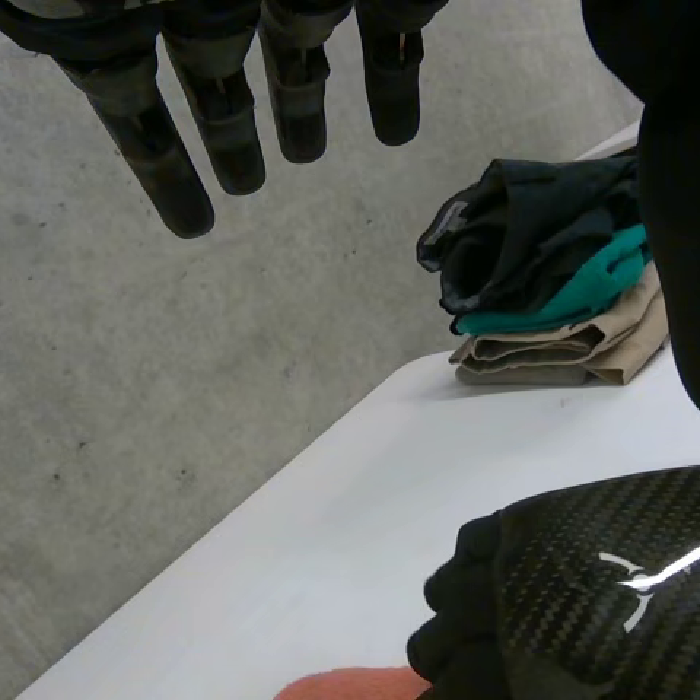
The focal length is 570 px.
In this picture, how far from the camera is the dark cloth seen at [506, 241]? Answer in inches. A rough figure will do. -> 22 inches
Is the dark cloth seen at [506, 241] small enough across to fit a 10 inches opening? -> yep
